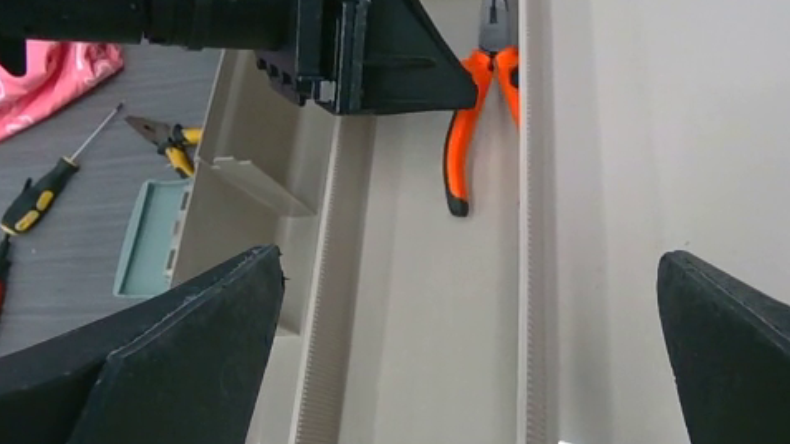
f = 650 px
How far do the arm's fingertips sit from the beige inner tray @ (752,98)?
=> 7.7 inches.
Distance between end-effector fingertips and the pliers @ (494,57)?
=> 9.2 inches.
